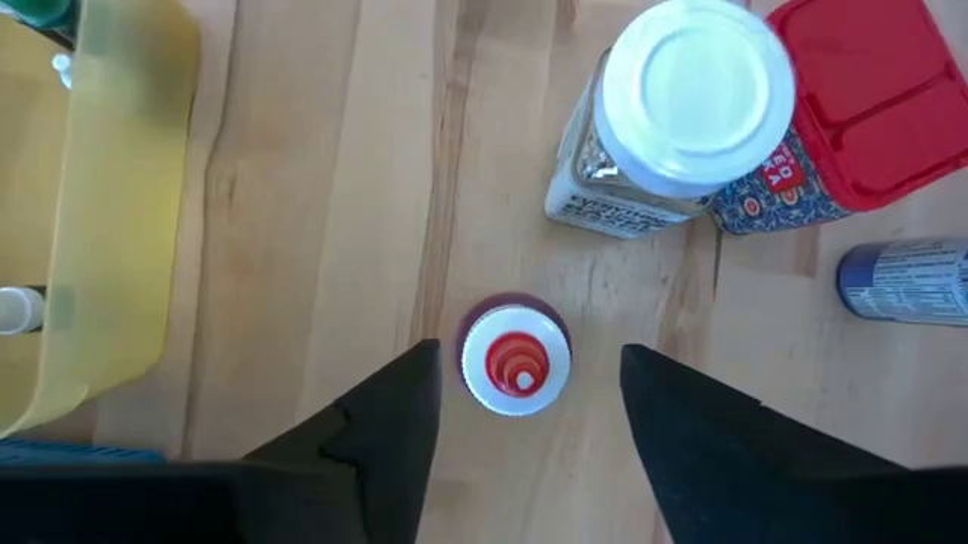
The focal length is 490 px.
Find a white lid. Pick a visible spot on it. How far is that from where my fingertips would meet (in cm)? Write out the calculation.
Where the fingertips would meet: pixel (533, 362), depth ≈ 11.0 cm
White lid: pixel (673, 112), depth ≈ 11.1 cm
Forward = object depth - fingertip depth = 11.1 - 11.0 = 0.1 cm
Right of the fingertips ≈ 3.2 cm
Down from the fingertips ≈ -5.6 cm
Straight-line distance = √(forward² + right² + down²) = √(0.1² + 3.2² + (-5.6)²) = 6.5 cm
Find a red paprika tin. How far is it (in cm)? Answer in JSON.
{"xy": [847, 106], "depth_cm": 13.8}
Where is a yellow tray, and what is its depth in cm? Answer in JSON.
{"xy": [91, 227], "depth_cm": 16.4}
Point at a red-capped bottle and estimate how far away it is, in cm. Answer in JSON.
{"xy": [515, 358], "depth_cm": 11.6}
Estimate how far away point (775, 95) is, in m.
0.112
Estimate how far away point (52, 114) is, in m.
0.217
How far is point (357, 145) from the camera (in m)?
0.219
